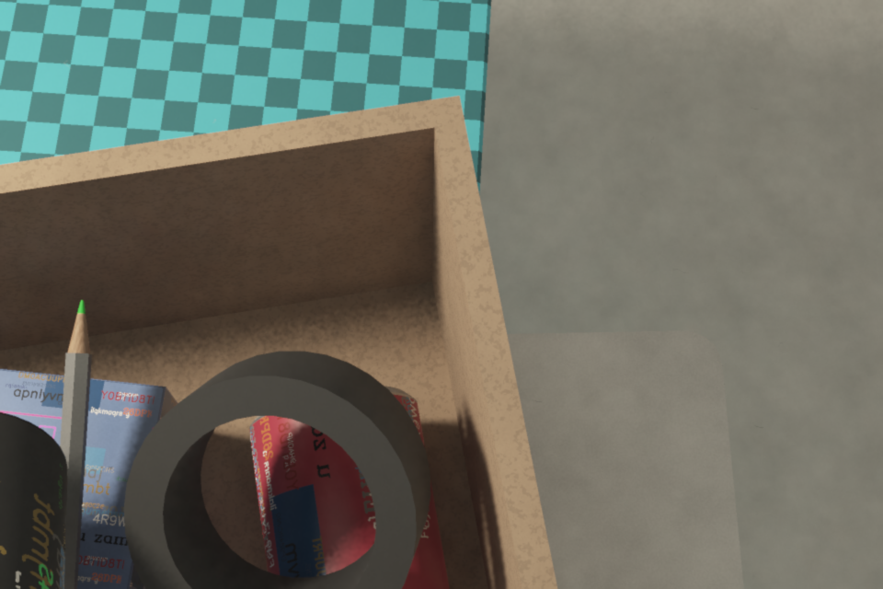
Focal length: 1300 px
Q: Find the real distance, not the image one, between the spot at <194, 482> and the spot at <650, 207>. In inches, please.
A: 34.7 inches.
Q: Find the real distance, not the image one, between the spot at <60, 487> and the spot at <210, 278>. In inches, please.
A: 5.6 inches.
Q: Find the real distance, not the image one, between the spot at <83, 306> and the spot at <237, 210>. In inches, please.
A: 2.8 inches.
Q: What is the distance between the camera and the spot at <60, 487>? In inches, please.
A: 18.0 inches.
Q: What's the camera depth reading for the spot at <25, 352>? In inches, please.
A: 24.3 inches.
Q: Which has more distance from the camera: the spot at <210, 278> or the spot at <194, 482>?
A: The spot at <210, 278>.
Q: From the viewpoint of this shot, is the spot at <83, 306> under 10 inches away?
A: No.
